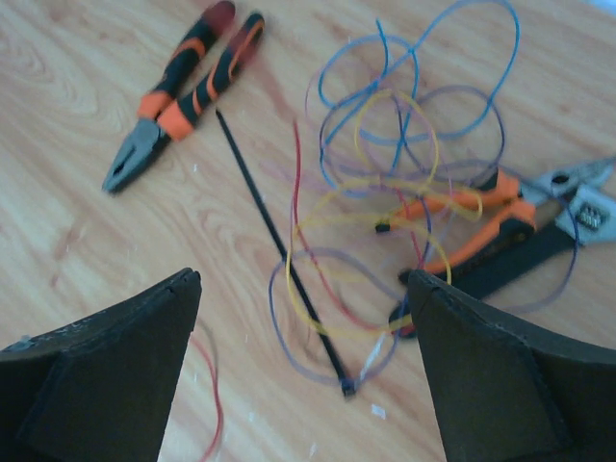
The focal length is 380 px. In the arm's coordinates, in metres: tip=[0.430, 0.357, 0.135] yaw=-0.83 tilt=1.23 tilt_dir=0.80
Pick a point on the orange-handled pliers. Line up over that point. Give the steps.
Orange-handled pliers: at (167, 119)
Where the gripper would land: (318, 315)
Gap right in the image ≈ -0.118 m
Gap up in the image ≈ 0.151 m
Image right, in the arm's axes = (cos(yaw), sin(yaw)) = (cos(-0.83), sin(-0.83)) = (0.675, -0.738)
Image up, in the arm's axes = (-sin(yaw), cos(yaw)) = (0.738, 0.675)
Move = gap right × image right + gap up × image up = -0.118 × (0.675, -0.738) + 0.151 × (0.738, 0.675) = (0.032, 0.189) m
Goal = tip + move = (0.430, 0.357) + (0.032, 0.189) = (0.462, 0.546) m
Distance to move = √(0.032² + 0.189²) = 0.192 m
Lined up before the move (within 0.02 m)? 0.192 ≥ 0.02, so no
